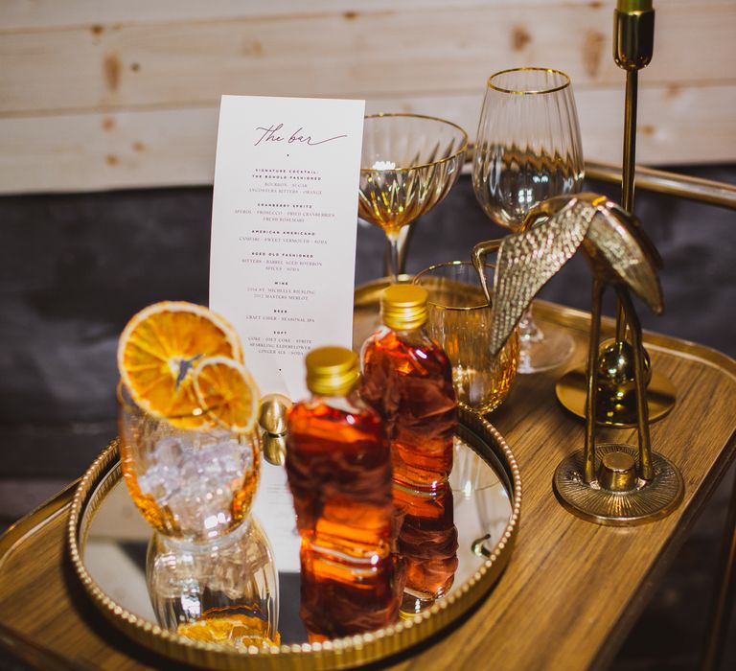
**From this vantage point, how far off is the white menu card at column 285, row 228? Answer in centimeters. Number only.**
89.8

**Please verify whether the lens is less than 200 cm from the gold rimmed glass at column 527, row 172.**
Yes

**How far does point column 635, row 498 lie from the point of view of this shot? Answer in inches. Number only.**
34.8

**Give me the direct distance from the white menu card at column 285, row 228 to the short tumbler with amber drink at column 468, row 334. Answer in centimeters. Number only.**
14.6

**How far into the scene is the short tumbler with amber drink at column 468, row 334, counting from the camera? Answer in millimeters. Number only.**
940

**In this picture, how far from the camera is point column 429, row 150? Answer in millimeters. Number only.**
1107

